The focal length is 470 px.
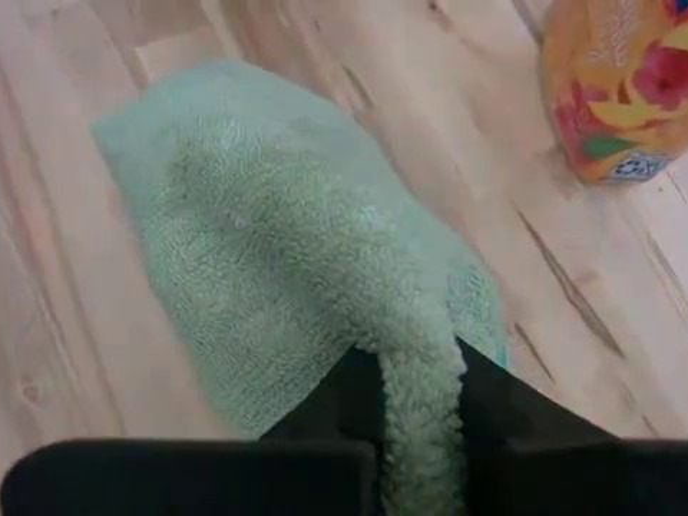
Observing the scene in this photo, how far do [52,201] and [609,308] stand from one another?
293 mm

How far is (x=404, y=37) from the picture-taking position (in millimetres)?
269

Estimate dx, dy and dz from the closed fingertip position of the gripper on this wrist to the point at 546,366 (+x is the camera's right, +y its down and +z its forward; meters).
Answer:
(0.094, 0.038, 0.133)

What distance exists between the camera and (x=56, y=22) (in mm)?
241

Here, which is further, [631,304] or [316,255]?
[631,304]

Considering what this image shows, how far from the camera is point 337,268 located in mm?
97

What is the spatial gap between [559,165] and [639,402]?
13.8 centimetres

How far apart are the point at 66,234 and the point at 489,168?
21.9cm

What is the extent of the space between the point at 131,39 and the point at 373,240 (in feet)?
0.719

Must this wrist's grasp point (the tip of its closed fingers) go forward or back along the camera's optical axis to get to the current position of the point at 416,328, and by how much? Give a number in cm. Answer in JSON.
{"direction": "back", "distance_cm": 2.4}

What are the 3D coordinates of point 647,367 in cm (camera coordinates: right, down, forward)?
(16.7, 6.1, 25.0)

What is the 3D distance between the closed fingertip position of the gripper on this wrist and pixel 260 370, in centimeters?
3.5

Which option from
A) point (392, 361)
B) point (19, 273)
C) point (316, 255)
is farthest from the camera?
point (19, 273)

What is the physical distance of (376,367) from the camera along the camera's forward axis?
79 mm

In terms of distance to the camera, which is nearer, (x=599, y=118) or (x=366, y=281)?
(x=366, y=281)

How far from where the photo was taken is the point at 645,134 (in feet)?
0.748

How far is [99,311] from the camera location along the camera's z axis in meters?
0.216

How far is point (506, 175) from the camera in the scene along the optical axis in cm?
26.0

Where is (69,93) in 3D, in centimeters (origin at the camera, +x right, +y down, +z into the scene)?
(-13.7, -8.2, 23.5)

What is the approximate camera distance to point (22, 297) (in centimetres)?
21.3

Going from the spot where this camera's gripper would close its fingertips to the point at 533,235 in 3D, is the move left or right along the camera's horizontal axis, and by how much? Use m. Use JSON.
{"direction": "right", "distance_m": 0.092}

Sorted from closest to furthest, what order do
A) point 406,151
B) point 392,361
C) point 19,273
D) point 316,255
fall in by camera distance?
point 392,361
point 316,255
point 19,273
point 406,151

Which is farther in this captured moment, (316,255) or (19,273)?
(19,273)

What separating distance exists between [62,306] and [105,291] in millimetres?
19

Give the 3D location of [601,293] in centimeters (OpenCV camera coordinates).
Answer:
(14.4, 2.0, 25.4)

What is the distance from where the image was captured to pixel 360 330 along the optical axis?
9.0 cm

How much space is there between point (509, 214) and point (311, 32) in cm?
15.0
